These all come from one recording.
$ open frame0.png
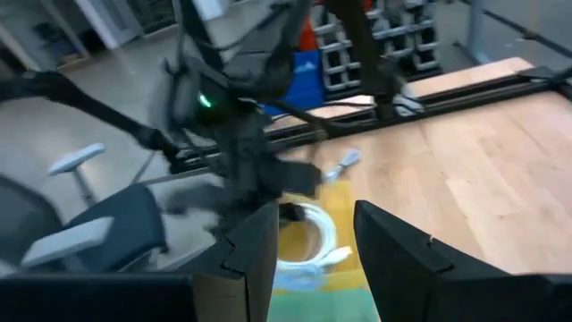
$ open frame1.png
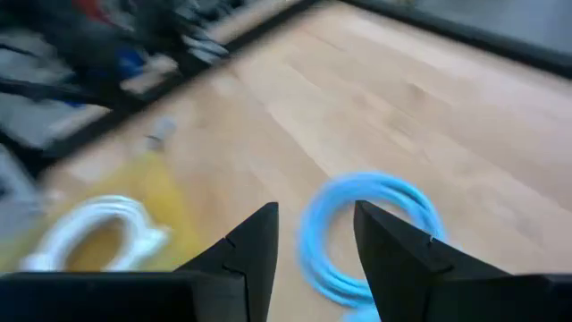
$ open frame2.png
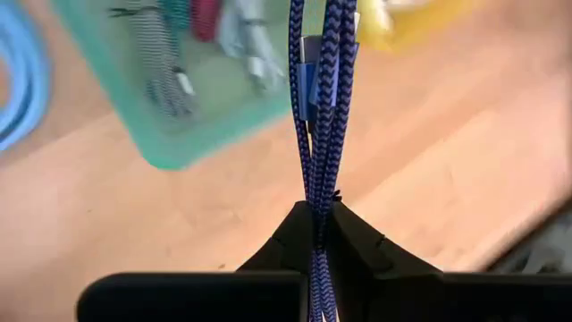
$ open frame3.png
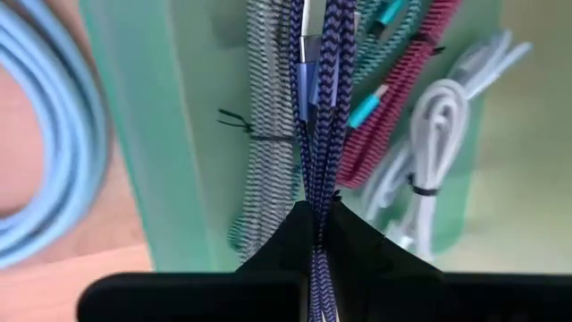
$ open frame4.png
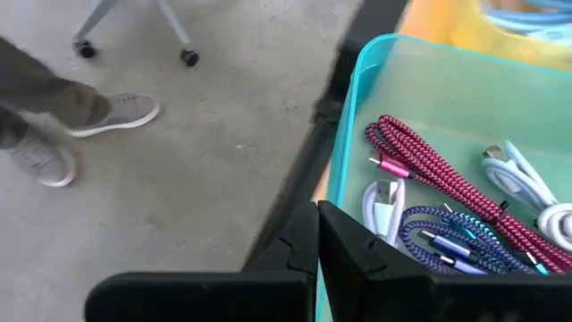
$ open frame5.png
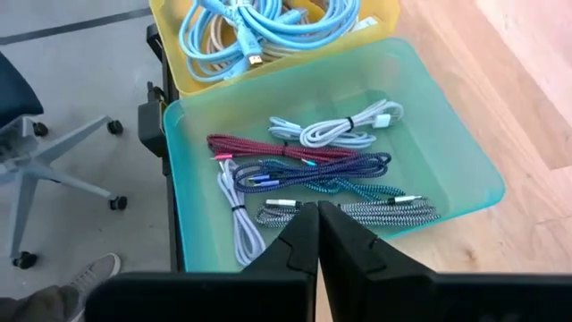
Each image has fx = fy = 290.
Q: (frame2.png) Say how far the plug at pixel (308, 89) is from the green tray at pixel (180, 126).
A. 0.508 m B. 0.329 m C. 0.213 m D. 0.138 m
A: C
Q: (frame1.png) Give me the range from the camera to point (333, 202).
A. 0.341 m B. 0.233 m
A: A
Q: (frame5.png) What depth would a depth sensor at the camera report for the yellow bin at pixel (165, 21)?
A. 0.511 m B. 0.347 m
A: B
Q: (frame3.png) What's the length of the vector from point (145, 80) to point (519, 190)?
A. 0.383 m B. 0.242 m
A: B
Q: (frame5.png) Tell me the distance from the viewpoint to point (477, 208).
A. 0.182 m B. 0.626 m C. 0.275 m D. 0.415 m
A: C
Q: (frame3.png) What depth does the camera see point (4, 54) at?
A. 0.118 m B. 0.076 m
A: A
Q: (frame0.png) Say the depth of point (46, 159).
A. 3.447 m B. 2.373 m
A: A
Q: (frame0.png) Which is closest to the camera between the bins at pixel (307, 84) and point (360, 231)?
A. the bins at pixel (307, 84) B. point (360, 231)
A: B
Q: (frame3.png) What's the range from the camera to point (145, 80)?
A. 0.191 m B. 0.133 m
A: B
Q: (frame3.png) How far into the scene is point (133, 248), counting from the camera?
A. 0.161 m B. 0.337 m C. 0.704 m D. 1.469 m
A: A
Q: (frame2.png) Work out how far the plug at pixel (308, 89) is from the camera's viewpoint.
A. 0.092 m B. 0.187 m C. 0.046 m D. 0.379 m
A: A
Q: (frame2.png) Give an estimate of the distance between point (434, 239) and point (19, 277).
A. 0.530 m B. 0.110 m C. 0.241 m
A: A
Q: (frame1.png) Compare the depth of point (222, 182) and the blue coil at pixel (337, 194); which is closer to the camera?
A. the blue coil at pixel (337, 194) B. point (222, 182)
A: A
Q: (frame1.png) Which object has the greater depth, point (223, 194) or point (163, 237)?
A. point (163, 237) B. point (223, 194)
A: B
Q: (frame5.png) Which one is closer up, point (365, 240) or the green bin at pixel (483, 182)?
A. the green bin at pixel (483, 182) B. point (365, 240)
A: B
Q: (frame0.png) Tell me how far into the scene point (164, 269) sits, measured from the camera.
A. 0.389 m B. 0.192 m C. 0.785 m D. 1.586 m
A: D
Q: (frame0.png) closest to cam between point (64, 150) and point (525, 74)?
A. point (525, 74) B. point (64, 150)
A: A
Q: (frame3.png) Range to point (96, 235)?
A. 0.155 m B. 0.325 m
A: A
